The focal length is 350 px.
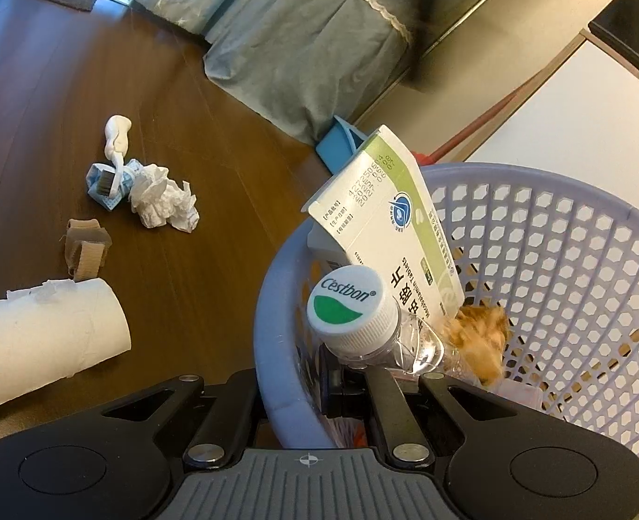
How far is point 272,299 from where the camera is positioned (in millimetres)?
122

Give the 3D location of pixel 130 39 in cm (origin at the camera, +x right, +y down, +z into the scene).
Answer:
(-37.8, -45.7, 53.7)

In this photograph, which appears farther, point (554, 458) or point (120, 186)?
point (120, 186)

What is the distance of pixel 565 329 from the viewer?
0.20 m

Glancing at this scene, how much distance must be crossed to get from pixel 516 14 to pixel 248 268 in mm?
1090

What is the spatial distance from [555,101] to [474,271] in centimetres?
40.7

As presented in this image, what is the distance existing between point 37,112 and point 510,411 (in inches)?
16.12

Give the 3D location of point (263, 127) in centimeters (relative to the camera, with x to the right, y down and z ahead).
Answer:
(-11.3, -27.3, 68.0)

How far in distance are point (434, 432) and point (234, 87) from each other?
30.85 inches

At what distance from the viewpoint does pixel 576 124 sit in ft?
1.28

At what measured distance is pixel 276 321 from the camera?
114mm

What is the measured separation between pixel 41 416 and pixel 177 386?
0.394 ft

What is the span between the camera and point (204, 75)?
0.67 meters

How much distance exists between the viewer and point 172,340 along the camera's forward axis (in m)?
0.21

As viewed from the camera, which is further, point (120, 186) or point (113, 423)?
point (120, 186)

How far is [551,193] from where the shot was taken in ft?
0.59

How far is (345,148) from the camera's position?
2.452 ft

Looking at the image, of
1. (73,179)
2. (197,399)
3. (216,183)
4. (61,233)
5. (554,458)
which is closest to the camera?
(554,458)

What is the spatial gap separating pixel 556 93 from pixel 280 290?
0.55m

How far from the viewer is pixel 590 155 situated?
1.244 feet

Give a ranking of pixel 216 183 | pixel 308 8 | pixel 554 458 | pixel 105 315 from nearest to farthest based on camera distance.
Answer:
1. pixel 554 458
2. pixel 105 315
3. pixel 216 183
4. pixel 308 8

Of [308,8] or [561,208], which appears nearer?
[561,208]

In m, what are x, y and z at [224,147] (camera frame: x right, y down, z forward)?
(-0.136, -0.162, 0.475)
